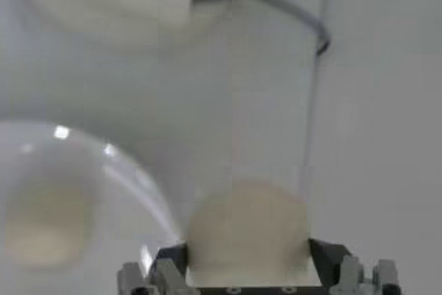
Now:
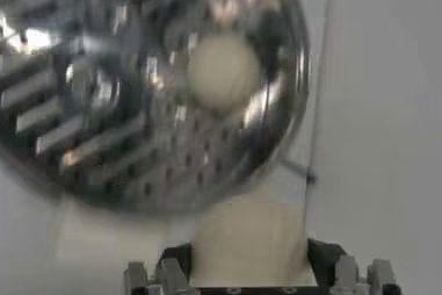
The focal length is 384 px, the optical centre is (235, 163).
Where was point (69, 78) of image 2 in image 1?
out of view
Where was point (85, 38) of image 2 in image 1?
out of view
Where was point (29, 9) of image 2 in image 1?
out of view
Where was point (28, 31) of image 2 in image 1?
out of view
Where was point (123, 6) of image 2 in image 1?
out of view
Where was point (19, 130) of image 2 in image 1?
out of view
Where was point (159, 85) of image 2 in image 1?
out of view
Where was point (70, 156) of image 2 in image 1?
out of view
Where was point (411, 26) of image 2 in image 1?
out of view
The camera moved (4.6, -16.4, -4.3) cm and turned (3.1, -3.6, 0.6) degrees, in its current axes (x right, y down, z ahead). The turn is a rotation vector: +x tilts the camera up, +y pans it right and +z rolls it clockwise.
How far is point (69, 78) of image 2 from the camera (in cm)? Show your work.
Match in image 1: out of view, so can't triangulate
Estimated depth ≈ 33.9 cm
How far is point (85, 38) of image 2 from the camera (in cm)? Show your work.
Match in image 1: out of view, so can't triangulate
Estimated depth ≈ 34.9 cm
